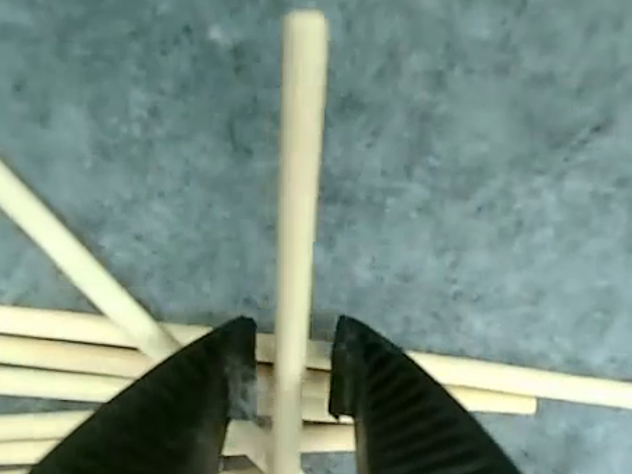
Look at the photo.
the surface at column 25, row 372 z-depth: 0.131 m.
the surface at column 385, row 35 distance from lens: 0.103 m.
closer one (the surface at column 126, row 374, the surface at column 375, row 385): The surface at column 375, row 385.
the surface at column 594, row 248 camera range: 0.121 m.
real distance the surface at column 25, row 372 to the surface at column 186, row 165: 0.059 m.
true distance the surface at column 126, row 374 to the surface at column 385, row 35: 0.084 m.
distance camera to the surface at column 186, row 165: 0.113 m.
